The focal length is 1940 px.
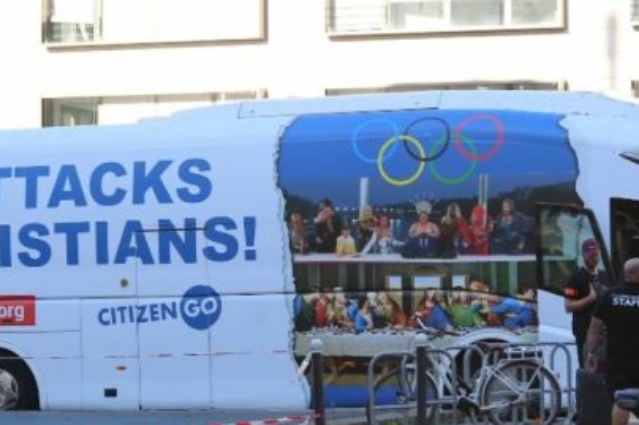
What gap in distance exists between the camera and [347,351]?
68.8 ft

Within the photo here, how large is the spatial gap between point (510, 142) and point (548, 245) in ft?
3.94

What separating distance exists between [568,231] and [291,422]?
15.2 ft

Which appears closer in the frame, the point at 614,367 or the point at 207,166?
the point at 614,367

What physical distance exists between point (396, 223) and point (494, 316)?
60.0 inches

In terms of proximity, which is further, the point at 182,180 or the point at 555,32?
the point at 555,32

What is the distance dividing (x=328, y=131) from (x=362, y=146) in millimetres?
455

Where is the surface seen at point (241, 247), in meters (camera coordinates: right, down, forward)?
(-0.87, 0.39, 21.56)

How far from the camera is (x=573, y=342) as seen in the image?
63.3 ft

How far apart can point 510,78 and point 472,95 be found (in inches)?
638

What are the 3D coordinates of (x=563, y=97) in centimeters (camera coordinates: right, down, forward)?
(271, -128, 2157)

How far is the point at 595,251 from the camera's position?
66.8ft

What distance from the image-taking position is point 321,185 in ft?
70.2

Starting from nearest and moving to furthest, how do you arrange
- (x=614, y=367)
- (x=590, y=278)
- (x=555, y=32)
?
(x=614, y=367), (x=590, y=278), (x=555, y=32)

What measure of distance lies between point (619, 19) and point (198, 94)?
8460 mm

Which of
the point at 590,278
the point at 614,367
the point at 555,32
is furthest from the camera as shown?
the point at 555,32

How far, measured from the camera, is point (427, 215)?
69.1 ft

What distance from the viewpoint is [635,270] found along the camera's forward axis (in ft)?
51.2

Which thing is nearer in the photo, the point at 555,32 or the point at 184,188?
the point at 184,188

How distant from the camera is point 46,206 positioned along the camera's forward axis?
73.5 feet

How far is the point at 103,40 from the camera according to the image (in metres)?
39.8

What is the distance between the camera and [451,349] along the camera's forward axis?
1887 centimetres

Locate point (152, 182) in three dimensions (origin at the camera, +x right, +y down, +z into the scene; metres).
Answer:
(-1.88, -0.34, 22.01)
